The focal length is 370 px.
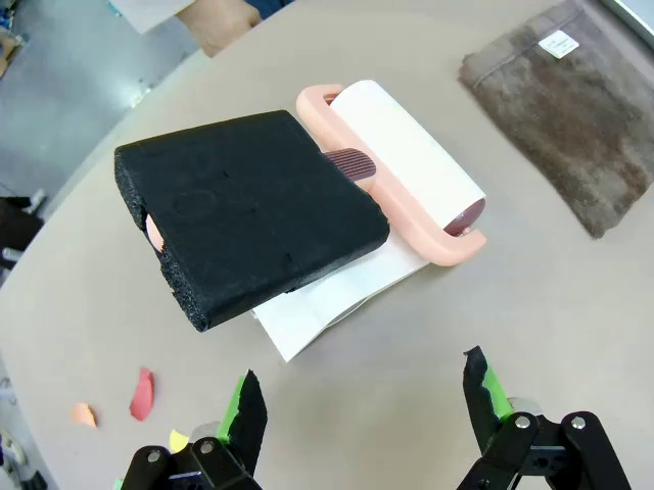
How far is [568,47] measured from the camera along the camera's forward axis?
0.734 feet

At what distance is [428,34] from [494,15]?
0.068 metres

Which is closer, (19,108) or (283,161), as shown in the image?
(283,161)

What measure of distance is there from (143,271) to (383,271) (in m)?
0.203

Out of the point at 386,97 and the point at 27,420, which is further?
the point at 27,420

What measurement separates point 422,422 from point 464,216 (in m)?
0.134

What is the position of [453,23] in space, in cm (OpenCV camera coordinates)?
(10.7, -19.2, 26.2)

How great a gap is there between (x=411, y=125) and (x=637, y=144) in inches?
7.60

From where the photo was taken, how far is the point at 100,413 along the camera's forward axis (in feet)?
0.867

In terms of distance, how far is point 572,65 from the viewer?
22.4cm

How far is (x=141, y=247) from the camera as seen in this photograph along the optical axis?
0.280 metres

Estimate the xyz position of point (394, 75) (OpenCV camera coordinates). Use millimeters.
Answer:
(53, -136, 263)

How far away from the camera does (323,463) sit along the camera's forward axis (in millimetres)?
225

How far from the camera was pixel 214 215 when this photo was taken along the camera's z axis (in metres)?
0.120

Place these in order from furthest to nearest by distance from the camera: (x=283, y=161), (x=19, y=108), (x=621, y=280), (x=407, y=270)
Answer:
(x=19, y=108) → (x=621, y=280) → (x=407, y=270) → (x=283, y=161)

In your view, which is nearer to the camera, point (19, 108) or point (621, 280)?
point (621, 280)

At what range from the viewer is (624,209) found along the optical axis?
0.202 metres

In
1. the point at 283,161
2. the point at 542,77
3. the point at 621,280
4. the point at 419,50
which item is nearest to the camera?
the point at 283,161

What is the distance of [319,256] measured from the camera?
128 millimetres

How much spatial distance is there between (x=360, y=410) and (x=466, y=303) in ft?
0.322

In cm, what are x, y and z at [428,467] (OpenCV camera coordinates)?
(6.8, 14.4, 21.2)

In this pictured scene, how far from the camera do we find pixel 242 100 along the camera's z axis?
0.935ft

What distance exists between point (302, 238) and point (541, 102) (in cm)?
22.0
